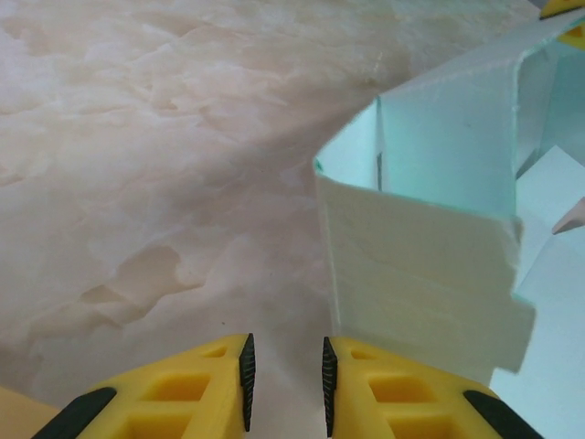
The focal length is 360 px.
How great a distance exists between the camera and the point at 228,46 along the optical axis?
9.99 inches

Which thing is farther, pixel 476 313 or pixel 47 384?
pixel 47 384

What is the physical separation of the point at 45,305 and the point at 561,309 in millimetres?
247

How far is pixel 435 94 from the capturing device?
9.5cm

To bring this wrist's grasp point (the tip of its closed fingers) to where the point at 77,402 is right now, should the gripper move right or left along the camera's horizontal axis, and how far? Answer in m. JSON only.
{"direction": "left", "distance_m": 0.035}

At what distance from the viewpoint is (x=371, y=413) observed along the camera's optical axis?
57mm

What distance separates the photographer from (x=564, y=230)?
0.751ft

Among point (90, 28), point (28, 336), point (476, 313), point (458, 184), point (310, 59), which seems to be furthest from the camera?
point (310, 59)

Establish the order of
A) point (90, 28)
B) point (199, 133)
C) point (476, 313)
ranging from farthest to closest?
point (90, 28), point (199, 133), point (476, 313)

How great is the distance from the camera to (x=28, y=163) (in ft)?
0.539

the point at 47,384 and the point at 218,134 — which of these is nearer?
the point at 47,384

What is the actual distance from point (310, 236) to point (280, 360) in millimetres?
62

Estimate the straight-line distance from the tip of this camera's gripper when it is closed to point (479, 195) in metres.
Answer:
0.067

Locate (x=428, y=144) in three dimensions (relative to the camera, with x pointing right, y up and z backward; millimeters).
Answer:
(40, 22, -101)

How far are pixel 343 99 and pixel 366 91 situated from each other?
0.083 ft

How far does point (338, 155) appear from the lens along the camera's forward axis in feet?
0.298

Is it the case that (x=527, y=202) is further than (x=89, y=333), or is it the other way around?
(x=527, y=202)

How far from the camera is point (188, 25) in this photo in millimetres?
256

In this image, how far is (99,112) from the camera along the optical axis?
191 mm

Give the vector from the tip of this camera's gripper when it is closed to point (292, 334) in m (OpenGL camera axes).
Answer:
(0.002, -0.012, -0.056)

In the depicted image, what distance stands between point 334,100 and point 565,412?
212 mm

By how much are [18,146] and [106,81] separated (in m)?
0.063

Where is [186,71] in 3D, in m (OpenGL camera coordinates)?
(-0.064, 0.096, -0.227)

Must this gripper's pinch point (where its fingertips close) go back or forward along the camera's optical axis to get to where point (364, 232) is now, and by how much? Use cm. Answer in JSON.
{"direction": "back", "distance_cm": 1.7}

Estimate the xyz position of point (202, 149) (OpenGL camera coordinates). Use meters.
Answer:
(-0.045, 0.039, -0.194)

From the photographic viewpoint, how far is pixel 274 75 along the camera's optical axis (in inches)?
9.74

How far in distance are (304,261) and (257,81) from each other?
133 millimetres
